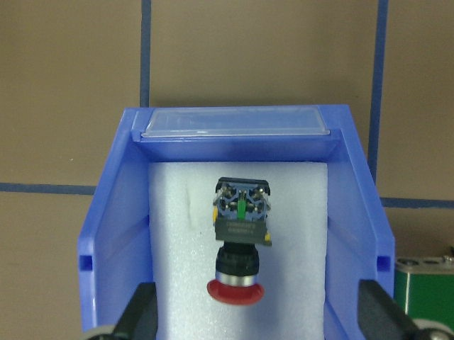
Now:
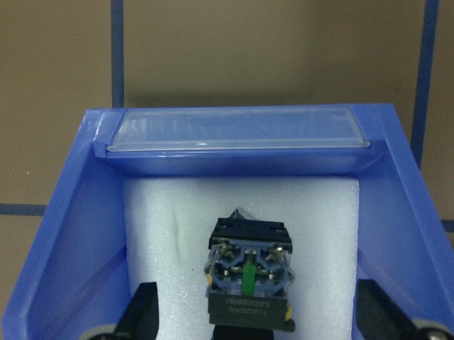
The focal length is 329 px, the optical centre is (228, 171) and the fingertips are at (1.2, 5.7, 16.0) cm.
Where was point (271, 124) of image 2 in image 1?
[260, 118]
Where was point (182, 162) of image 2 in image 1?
[195, 146]
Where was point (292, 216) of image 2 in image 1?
[277, 190]
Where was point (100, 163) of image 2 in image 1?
[135, 147]
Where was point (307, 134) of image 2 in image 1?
[285, 125]
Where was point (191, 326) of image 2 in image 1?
[199, 279]
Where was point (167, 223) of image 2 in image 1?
[181, 196]
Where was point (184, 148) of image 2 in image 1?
[197, 135]
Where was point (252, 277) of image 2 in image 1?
[243, 209]
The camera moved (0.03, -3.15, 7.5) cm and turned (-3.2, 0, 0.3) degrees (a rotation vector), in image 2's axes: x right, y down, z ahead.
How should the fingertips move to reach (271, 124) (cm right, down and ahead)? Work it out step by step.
In image 1: (260, 118)
Lens distortion: small
With the camera's turn undone = (260, 118) rotated by (3.2, 0, -0.3) degrees = (260, 99)
Disparity in y = 99 - 124 = -25 px
Pixels from centre = 99 - 171 = -72 px
Depth = (focal length × move down - pixels from centre × move ahead) / disparity = (329 × (-3.15) - (-72) × 7.5) / (-25) = (-1036.35 - (-540)) / (-25) = -496.35 / (-25) = 19.9 cm
Right of the camera = (x - centre x) × depth / focal length = (271 - 228) × 19.9 / 329 = 2.6 cm
Down from the camera = (y - centre y) × depth / focal length = (124 - 171) × 19.9 / 329 = -2.8 cm
Offset = (right, down, depth) - fingertips = (2.6, -2.8, 19.9) - (1.2, 5.7, 16.0) = (1.4, -8.5, 3.9) cm
Is that point where the fingertips would close? no
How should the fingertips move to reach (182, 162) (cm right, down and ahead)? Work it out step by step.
In image 1: (195, 146)
Lens distortion: small
With the camera's turn undone = (195, 146) rotated by (3.2, 0, -0.3) degrees = (195, 128)
Disparity in y = 128 - 162 = -34 px
Pixels from centre = 128 - 171 = -43 px
Depth = (focal length × move down - pixels from centre × move ahead) / disparity = (329 × (-3.15) - (-43) × 7.5) / (-34) = (-1036.35 - (-322.5)) / (-34) = -713.85 / (-34) = 21.0 cm
Right of the camera = (x - centre x) × depth / focal length = (182 - 228) × 21.0 / 329 = -2.9 cm
Down from the camera = (y - centre y) × depth / focal length = (162 - 171) × 21.0 / 329 = -0.6 cm
Offset = (right, down, depth) - fingertips = (-2.9, -0.6, 21.0) - (1.2, 5.7, 16.0) = (-4.1, -6.3, 5.0) cm
Is that point where the fingertips would close? no
